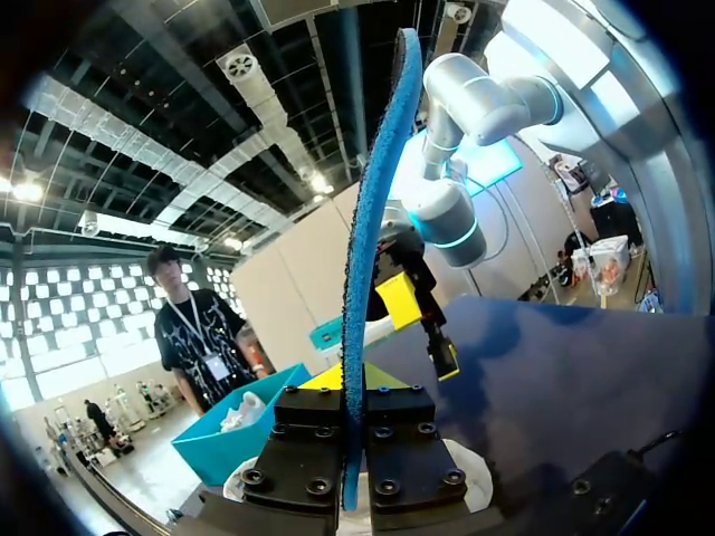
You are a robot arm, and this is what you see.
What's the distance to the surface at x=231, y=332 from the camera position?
107 cm, roughly.
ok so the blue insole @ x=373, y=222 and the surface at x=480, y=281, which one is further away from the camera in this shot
It would be the surface at x=480, y=281.
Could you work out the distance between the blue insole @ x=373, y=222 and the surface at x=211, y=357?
My estimate is 115 cm.
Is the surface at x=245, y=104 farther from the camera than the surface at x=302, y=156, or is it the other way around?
The surface at x=302, y=156 is deeper.
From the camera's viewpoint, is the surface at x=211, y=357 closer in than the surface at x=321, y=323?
Yep
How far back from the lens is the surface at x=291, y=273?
Roughly 240 cm.
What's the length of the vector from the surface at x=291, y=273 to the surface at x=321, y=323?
My estimate is 61 cm.
